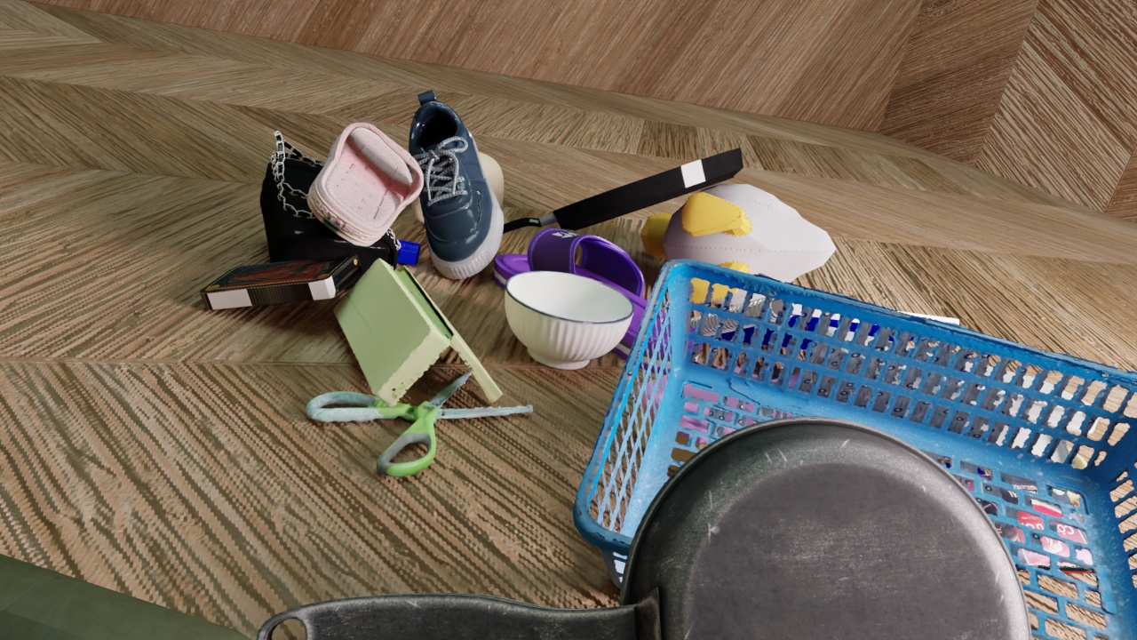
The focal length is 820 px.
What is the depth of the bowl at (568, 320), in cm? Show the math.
Edges: (505, 313), (633, 313)
Actual span across the view ≈ 11.7 cm
Apparent span = 633 − 505 = 128 px
Distance = focal length × actual span / apparent span = 820 × 11.7 / 128 = 75.0 cm
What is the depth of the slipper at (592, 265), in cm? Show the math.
Edges: (495, 257), (635, 339)
Actual span across the view ≈ 16.9 cm
Apparent span = √((635 − 495)² + (339 − 257)²) = 162 px
Distance = focal length × actual span / apparent span = 820 × 16.9 / 162 = 85.5 cm
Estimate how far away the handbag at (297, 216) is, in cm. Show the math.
Edges: (275, 138), (397, 261)
Actual span across the view ≈ 17.4 cm
Apparent span = √((397 − 275)² + (261 − 138)²) = 173 px
Distance = focal length × actual span / apparent span = 820 × 17.4 / 173 = 82.5 cm
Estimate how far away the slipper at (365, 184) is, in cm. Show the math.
Edges: (396, 142), (330, 228)
Actual span across the view ≈ 10.6 cm
Apparent span = √((396 − 330)² + (228 − 142)²) = 108 px
Distance = focal length × actual span / apparent span = 820 × 10.6 / 108 = 80.5 cm
